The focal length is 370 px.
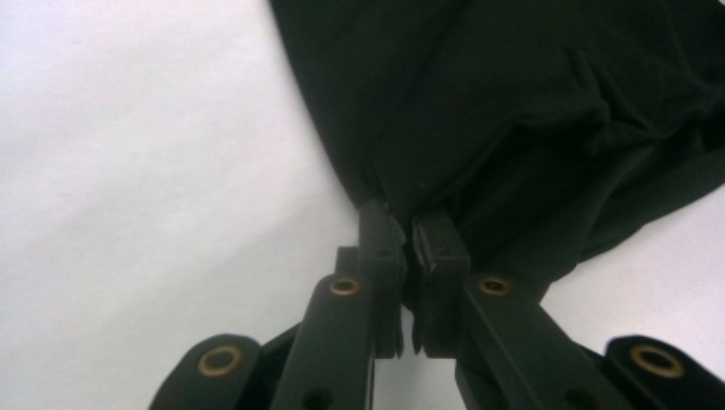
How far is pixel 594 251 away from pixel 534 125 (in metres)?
0.050

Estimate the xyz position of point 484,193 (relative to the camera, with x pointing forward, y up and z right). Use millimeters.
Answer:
(116, 4, 38)

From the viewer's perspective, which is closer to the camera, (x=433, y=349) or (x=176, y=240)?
(x=433, y=349)

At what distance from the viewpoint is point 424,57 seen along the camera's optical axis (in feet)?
0.452

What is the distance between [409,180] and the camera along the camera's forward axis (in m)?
0.104

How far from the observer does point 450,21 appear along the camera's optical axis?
154 mm

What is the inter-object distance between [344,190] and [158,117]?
0.207 ft

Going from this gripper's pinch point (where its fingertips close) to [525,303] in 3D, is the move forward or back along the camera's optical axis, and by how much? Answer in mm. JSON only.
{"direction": "back", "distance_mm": 47}

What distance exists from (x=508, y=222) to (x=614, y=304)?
0.051 m

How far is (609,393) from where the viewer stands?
47mm

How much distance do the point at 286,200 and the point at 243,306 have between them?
3.3 centimetres

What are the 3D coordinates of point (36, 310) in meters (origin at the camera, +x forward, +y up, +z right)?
(0.089, -0.025, -0.078)

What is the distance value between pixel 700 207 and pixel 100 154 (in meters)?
0.236

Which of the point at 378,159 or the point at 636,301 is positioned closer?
the point at 378,159

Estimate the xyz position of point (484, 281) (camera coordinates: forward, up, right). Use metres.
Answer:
(0.073, -0.015, 0.024)

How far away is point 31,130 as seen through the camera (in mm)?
103

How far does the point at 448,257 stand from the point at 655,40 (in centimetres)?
19.9

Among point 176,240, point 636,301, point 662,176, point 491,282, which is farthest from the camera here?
point 662,176

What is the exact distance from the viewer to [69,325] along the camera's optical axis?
89mm

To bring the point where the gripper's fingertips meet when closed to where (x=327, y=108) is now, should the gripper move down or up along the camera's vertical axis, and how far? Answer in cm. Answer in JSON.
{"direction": "up", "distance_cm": 3.6}

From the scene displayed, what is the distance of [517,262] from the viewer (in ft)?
0.362

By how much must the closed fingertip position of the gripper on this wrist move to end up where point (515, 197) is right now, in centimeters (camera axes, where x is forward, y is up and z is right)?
(0.7, 1.0, 4.0)

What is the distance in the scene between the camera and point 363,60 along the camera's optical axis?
0.398 ft

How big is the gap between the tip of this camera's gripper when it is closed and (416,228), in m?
0.022

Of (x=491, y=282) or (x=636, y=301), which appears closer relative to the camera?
(x=491, y=282)

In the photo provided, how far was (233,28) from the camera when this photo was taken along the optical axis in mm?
133

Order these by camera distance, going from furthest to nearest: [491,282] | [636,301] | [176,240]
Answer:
[636,301] > [176,240] > [491,282]
